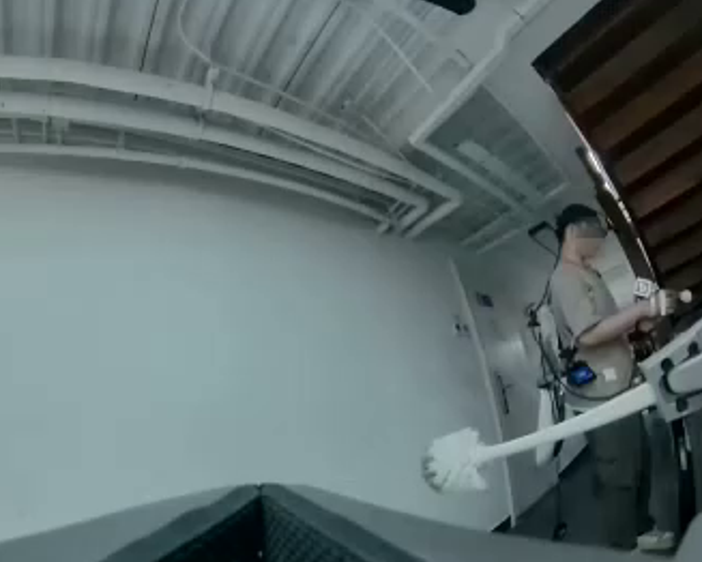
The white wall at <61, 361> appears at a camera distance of 757 mm.
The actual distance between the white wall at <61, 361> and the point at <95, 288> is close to 305 mm.
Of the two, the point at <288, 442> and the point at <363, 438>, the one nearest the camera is the point at <288, 442>.
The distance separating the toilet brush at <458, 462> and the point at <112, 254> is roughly 1290 mm.
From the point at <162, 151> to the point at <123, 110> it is 266 mm.
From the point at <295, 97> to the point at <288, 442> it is 1571 mm.
